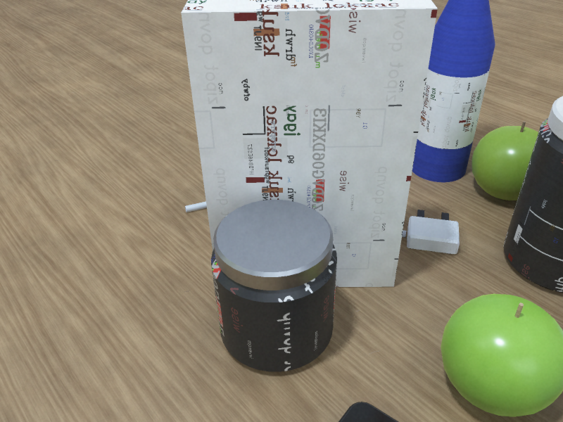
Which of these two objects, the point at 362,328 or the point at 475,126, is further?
the point at 475,126

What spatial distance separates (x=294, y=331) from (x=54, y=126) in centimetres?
47.9

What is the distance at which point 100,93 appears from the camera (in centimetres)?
73.7

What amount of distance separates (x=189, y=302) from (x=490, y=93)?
0.520m

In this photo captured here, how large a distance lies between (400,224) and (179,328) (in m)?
0.184

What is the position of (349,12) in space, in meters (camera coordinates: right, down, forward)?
(0.038, -0.112, 0.294)

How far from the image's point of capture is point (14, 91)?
0.748m

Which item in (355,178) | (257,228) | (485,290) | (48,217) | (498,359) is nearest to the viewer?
(498,359)

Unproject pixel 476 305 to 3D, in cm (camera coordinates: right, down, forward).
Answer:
(12.1, 5.9, 32.5)

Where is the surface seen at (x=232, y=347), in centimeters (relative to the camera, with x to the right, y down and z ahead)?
(-3.4, 9.4, 36.0)

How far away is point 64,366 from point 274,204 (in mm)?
189

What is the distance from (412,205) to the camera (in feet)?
1.687

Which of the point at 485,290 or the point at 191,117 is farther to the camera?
the point at 191,117

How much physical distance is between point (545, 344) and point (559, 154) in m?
0.138

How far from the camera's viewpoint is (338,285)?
0.425 meters

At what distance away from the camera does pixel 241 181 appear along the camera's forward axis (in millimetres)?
364

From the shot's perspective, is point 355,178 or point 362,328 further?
point 362,328

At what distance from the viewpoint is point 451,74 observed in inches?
18.74

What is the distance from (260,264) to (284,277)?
0.017 metres

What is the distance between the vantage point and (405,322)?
0.396 m

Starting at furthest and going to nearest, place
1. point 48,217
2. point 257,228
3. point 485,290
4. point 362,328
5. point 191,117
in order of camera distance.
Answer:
point 191,117 > point 48,217 > point 485,290 > point 362,328 > point 257,228

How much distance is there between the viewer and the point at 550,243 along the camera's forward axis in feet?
1.288

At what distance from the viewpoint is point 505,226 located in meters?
0.485
